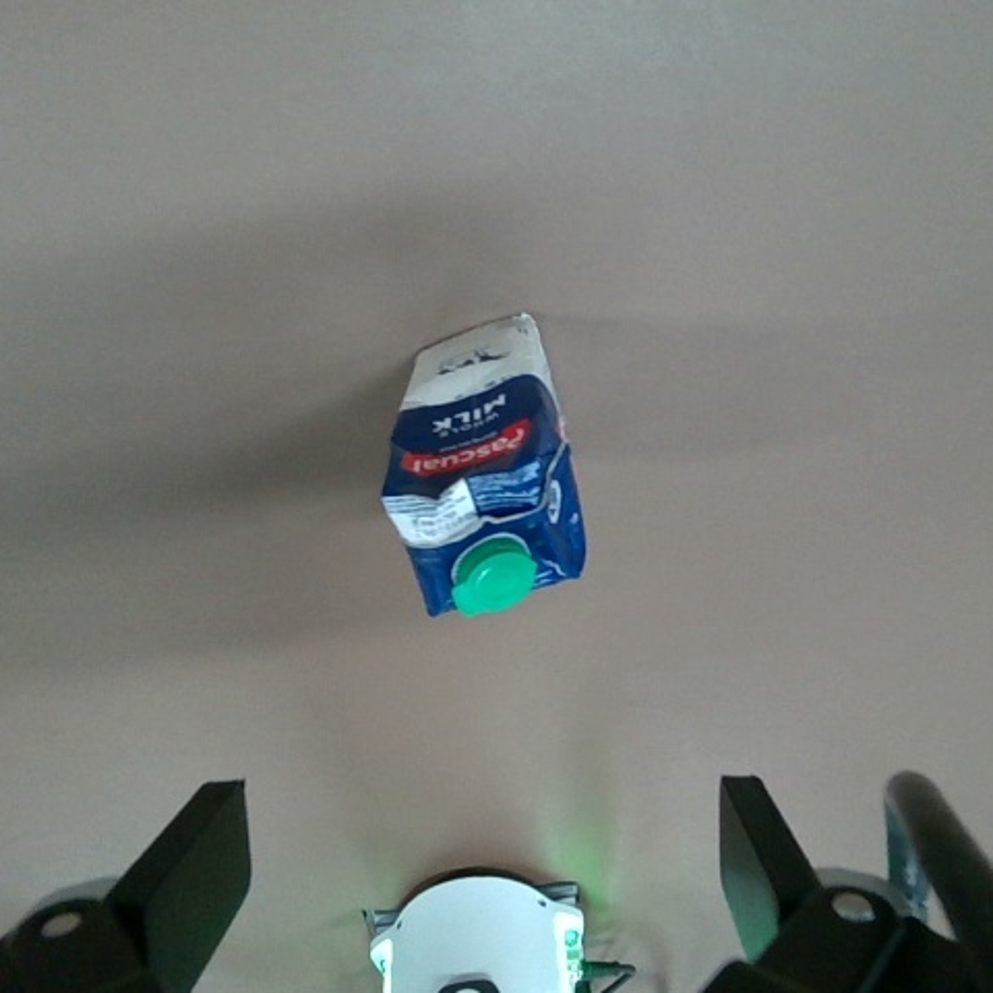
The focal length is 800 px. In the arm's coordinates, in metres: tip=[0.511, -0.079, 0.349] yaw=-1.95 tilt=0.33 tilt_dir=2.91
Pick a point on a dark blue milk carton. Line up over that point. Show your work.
Dark blue milk carton: at (483, 507)
Where the gripper would land: (481, 483)
Offset right in the image ≈ 0.000 m
Offset up in the image ≈ -0.010 m
Image right, in the arm's axes = (cos(yaw), sin(yaw)) = (cos(-1.95), sin(-1.95)) = (-0.370, -0.929)
Image up, in the arm's axes = (-sin(yaw), cos(yaw)) = (0.929, -0.370)
Move = offset right × image right + offset up × image up = 0.000 × (-0.370, -0.929) + (-0.010) × (0.929, -0.370) = (-0.009, 0.004) m
New position = tip + move = (0.511, -0.079) + (-0.009, 0.004) = (0.502, -0.075) m
Distance to move = √((-0.009)² + 0.004²) = 0.010 m
Lined up before moving (within 0.02 m)? 0.010 < 0.02, so yes
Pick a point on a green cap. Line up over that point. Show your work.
Green cap: at (497, 569)
Where the gripper would land: (481, 483)
Offset right in the image ≈ 0.005 m
Offset up in the image ≈ -0.036 m
Image right, in the arm's axes = (cos(yaw), sin(yaw)) = (cos(-1.95), sin(-1.95)) = (-0.370, -0.929)
Image up, in the arm's axes = (-sin(yaw), cos(yaw)) = (0.929, -0.370)
Move = offset right × image right + offset up × image up = 0.005 × (-0.370, -0.929) + (-0.036) × (0.929, -0.370) = (-0.035, 0.009) m
New position = tip + move = (0.511, -0.079) + (-0.035, 0.009) = (0.476, -0.070) m
Distance to move = √((-0.035)² + 0.009²) = 0.036 m
Lined up before moving (within 0.02 m)? 0.036 ≥ 0.02, so no
